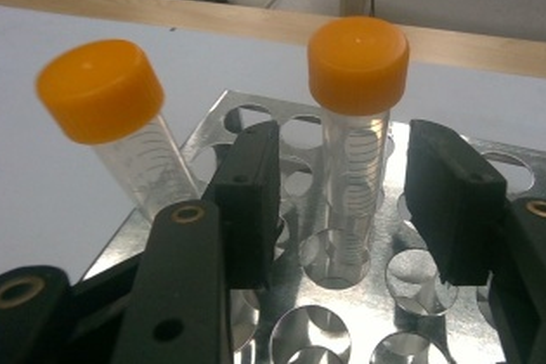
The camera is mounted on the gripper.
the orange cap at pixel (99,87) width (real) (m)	0.020
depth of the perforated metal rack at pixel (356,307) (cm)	8.7
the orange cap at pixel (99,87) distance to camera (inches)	2.7
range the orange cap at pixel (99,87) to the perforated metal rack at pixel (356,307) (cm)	7.1
